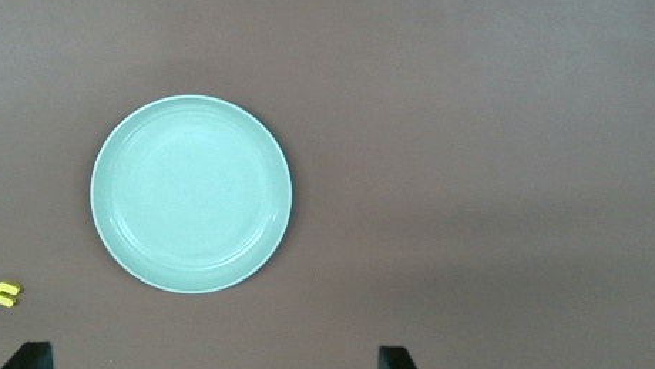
estimated width of the blue plate: 19.9 centimetres
